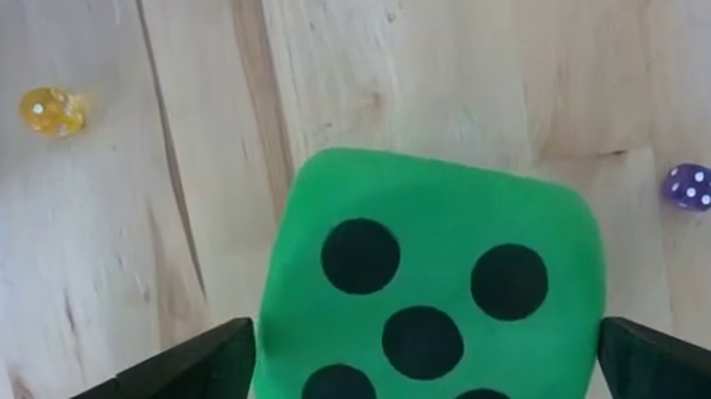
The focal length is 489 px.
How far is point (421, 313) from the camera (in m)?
0.11
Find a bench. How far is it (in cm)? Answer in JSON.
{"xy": [81, 276], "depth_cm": 18.9}
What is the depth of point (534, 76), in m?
0.17
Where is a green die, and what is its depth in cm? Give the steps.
Position in the image: (427, 329)
Opposite edges: (263, 296), (593, 360)
Size in pixels = √((593 - 263)² + (360 - 296)²) = 336 px
Actual size ≈ 7.6 cm
Distance = focal length · actual size / size in pixels = 489 · 7.6 / 336 = 11.1 cm
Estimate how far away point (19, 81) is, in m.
0.18
